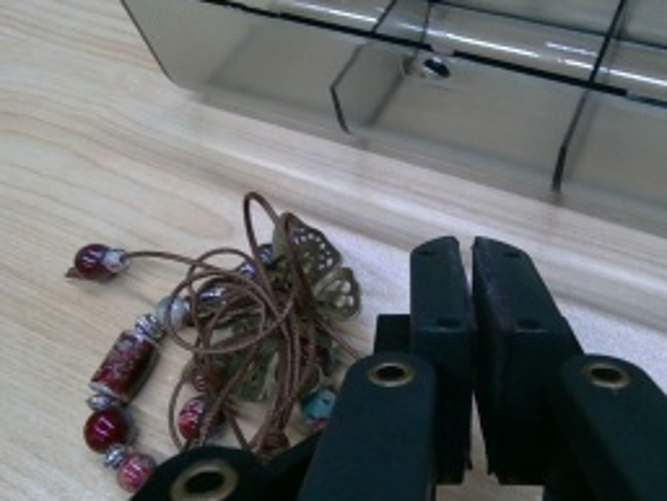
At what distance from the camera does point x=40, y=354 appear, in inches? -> About 6.0 inches.
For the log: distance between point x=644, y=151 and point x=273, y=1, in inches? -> About 5.9 inches.
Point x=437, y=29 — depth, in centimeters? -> About 18.5 centimeters.
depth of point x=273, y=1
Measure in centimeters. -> About 21.3 centimeters.
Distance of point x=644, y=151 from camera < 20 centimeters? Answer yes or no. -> Yes.
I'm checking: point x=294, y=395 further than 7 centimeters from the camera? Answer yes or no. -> Yes.
